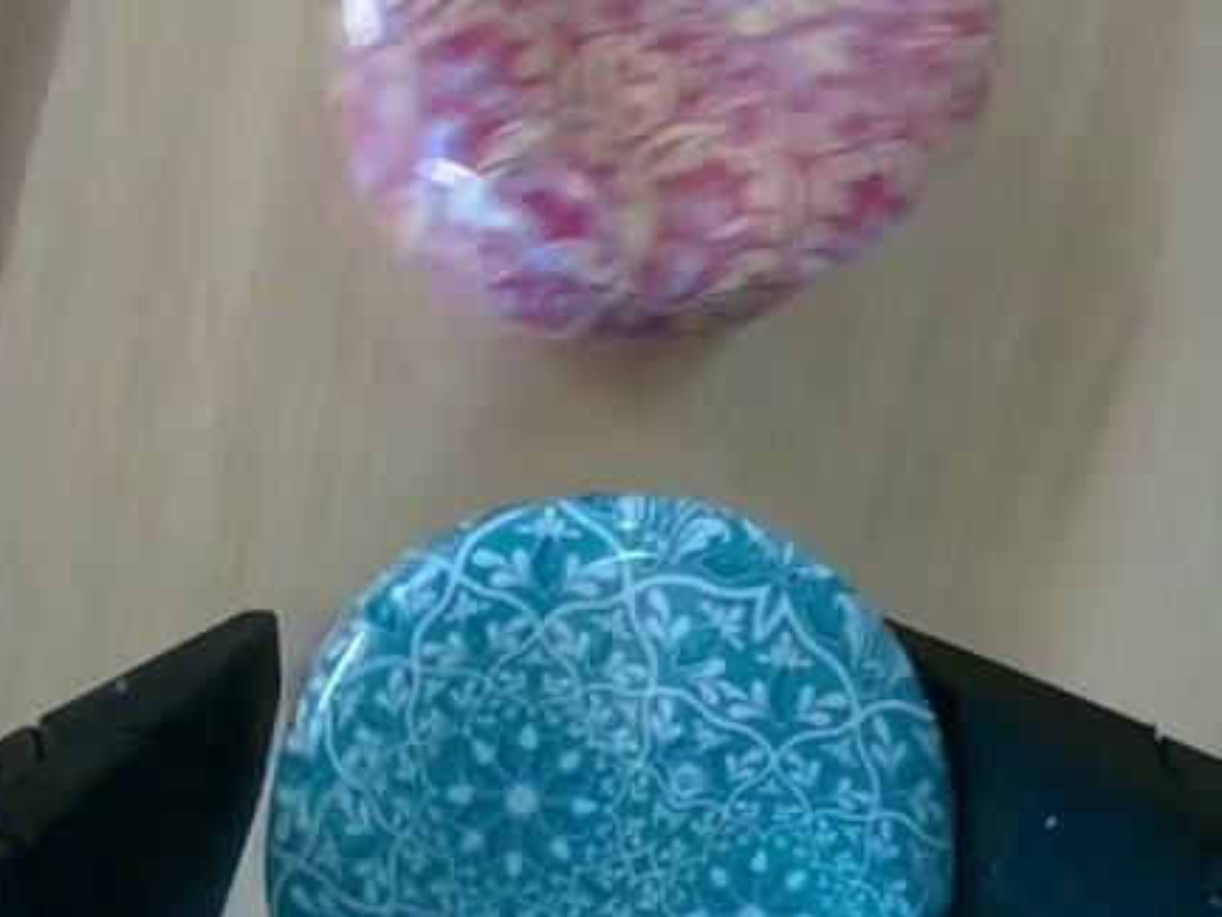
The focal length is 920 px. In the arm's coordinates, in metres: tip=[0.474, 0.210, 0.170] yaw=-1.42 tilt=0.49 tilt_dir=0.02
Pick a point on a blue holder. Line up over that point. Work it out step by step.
Blue holder: pixel (605, 763)
Going straight down, the gripper lands at: (567, 675)
Offset right in the image ≈ -0.001 m
Offset up in the image ≈ -0.007 m
Image right, in the arm's axes = (cos(yaw), sin(yaw)) = (cos(-1.42), sin(-1.42)) = (0.150, -0.989)
Image up, in the arm's axes = (-sin(yaw), cos(yaw)) = (0.989, 0.150)
Move = offset right × image right + offset up × image up = -0.001 × (0.150, -0.989) + (-0.007) × (0.989, 0.150) = (-0.007, 0.000) m
New position = tip + move = (0.474, 0.210) + (-0.007, 0.000) = (0.467, 0.210) m
Length of the move = √((-0.007)² + 0.000²) = 0.007 m
Lined up already (within 0.02 m)? 0.007 < 0.02, so yes
